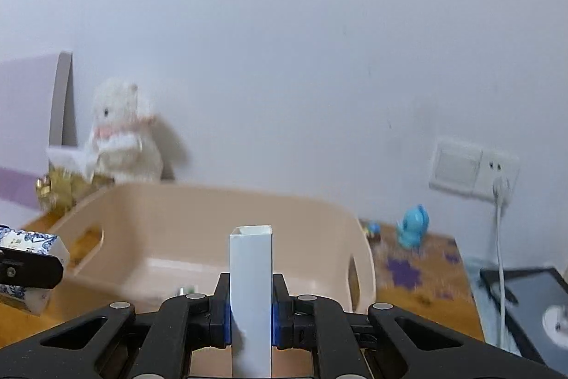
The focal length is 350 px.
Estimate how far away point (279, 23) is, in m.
0.537
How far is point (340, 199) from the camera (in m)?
0.628
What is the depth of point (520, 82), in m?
0.432
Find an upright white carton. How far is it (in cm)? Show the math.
Position in the image: (251, 285)
Opposite edges: (230, 302), (271, 301)
Size in the image = sqrt((271 - 230)^2 + (302 - 301)^2) = 41 px
True size ≈ 1.3 cm
Depth = focal length * true size / size in the image = 350 * 1.3 / 41 = 11.1 cm
